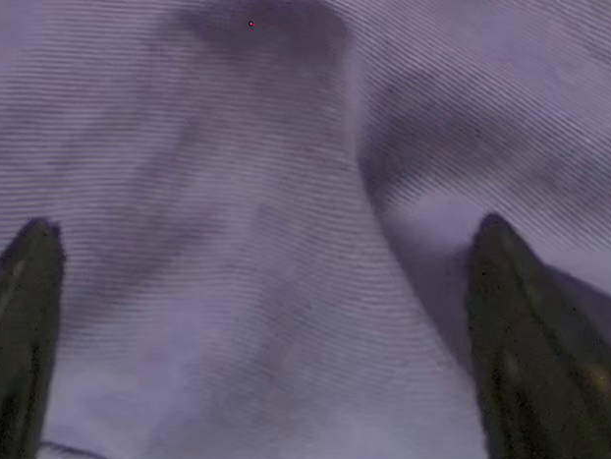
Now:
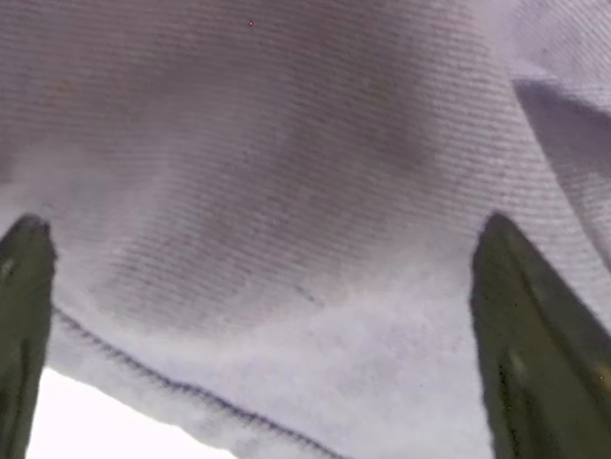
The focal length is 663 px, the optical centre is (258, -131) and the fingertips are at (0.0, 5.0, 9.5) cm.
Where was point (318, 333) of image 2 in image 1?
out of view
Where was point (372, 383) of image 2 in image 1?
out of view
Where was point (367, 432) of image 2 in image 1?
out of view
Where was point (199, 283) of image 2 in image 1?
[207, 454]
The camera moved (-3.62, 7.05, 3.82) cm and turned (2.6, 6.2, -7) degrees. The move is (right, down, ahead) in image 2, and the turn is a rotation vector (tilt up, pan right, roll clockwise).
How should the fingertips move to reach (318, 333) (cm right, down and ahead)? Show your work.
Match in image 1: out of view, so can't triangulate
Depth ~ 12.4 cm
Right of the camera ~ 1.1 cm
Down from the camera ~ 8.1 cm
From the fingertips = (right, down, depth) - fingertips = (1.1, 8.1, 12.4) - (0.0, 5.0, 9.5) = (1.1, 3.1, 2.9) cm
Would the fingertips close on that exact spot? no
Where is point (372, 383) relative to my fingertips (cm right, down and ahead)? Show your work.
Match in image 1: out of view, so can't triangulate
Depth ~ 13.4 cm
Right of the camera ~ 2.3 cm
Down from the camera ~ 9.8 cm
From the fingertips = (right, down, depth) - fingertips = (2.3, 9.8, 13.4) - (0.0, 5.0, 9.5) = (2.3, 4.8, 3.9) cm
Would the fingertips close on that exact spot? no
